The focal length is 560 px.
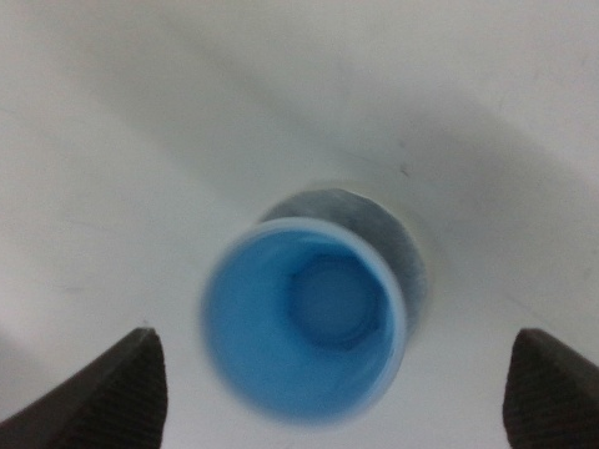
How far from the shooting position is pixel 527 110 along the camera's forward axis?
9.29 inches

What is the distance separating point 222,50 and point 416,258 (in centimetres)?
13.0

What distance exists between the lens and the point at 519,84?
23.6 centimetres

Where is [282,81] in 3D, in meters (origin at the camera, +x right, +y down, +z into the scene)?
(-0.008, -0.065, 0.257)

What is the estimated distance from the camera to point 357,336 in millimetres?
246

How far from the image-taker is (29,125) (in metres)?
0.281

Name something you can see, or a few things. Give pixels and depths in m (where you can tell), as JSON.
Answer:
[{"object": "mat", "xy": [403, 245]}, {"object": "cup", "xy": [307, 316], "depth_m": 0.251}]

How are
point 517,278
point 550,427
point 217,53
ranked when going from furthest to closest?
point 217,53 → point 517,278 → point 550,427

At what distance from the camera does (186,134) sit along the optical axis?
26.3 centimetres

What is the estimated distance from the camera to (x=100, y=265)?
274 millimetres

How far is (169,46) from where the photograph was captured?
10.54 inches

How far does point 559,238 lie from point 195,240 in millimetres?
159

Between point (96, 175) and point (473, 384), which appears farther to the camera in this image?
point (96, 175)

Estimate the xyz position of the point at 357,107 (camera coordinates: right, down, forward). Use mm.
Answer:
(26, -52, 249)

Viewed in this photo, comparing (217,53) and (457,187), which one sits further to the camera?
(217,53)

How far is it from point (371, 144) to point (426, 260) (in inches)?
2.19

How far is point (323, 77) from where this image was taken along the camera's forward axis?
9.95 inches

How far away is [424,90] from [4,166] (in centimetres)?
20.8
